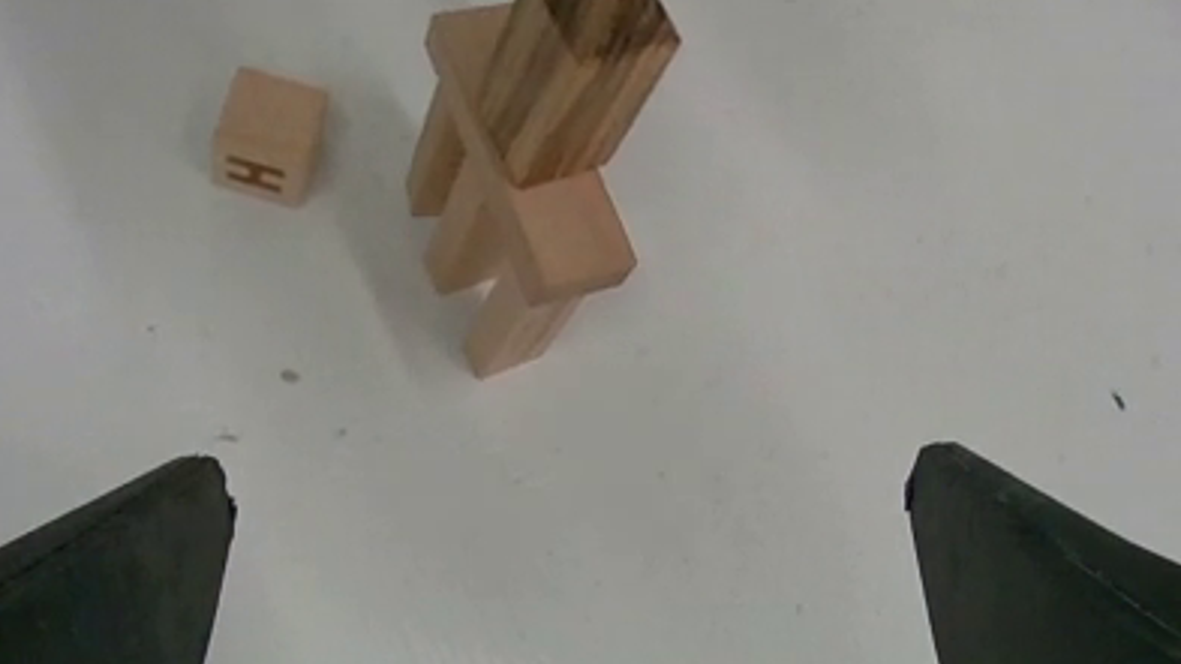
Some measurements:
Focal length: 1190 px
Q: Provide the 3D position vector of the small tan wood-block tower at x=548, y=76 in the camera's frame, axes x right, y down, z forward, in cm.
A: (-1.5, -6.0, 28.7)
